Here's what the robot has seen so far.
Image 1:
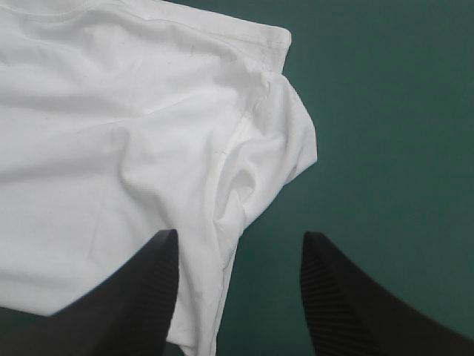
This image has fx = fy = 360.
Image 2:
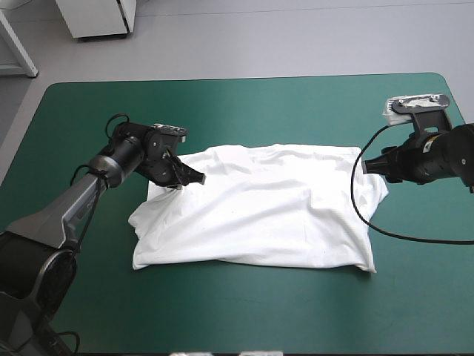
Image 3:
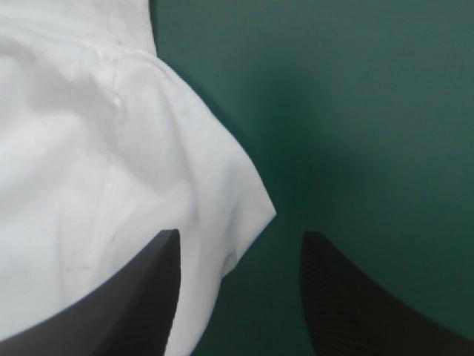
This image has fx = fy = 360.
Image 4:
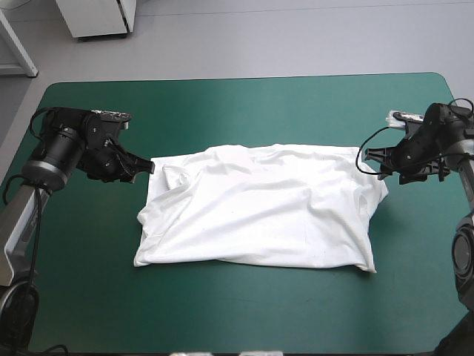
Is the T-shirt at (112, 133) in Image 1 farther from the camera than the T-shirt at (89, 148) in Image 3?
Yes.

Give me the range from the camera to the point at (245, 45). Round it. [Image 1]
38 cm.

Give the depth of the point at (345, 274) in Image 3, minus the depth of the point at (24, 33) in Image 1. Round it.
-29 cm.

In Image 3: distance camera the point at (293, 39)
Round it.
17 cm.

